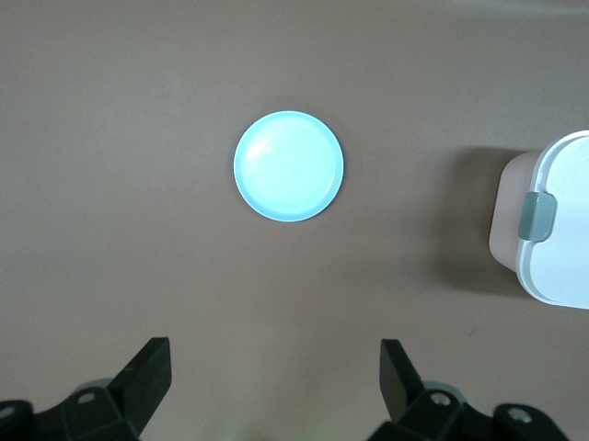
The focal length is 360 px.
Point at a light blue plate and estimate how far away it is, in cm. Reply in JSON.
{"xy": [289, 165], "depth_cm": 61.5}
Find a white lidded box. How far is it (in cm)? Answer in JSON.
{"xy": [561, 231], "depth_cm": 47.1}
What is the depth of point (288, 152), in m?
0.611
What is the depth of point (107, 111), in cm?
61.5
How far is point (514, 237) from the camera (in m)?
0.512
